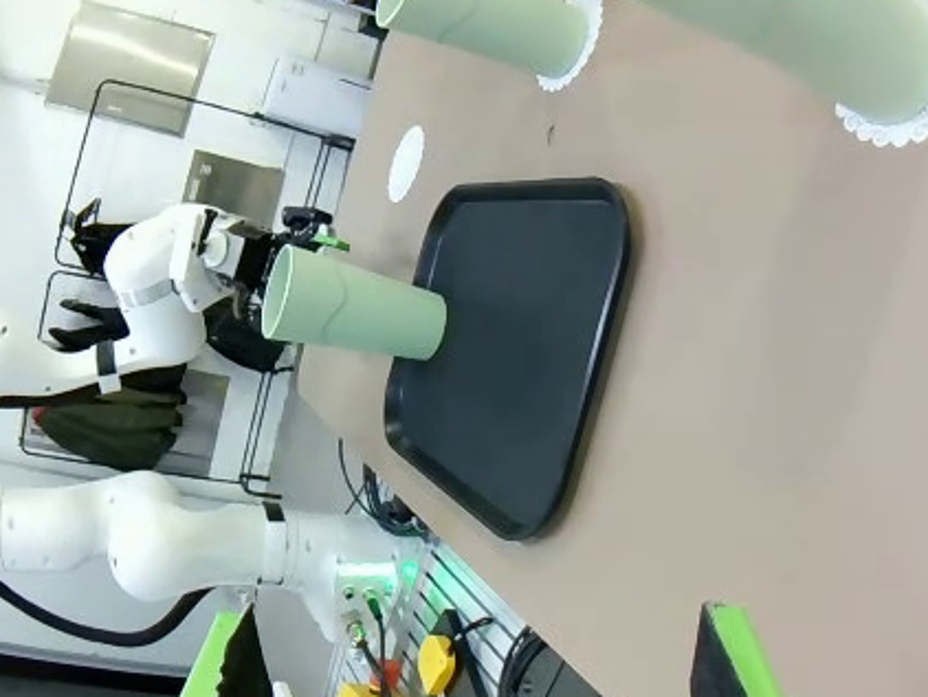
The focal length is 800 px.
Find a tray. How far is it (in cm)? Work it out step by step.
Position in the image: (526, 262)
Opposite edges: (463, 507), (544, 180)
Apparent span = sqrt((544 - 463)^2 + (507 - 180)^2) = 337 px
Real span ≈ 26.6 cm
Distance from the camera = focal length * real span / apparent span = 800 * 26.6 / 337 = 63.1 cm
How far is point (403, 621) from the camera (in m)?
1.026
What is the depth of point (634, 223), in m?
0.516
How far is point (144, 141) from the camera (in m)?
3.931
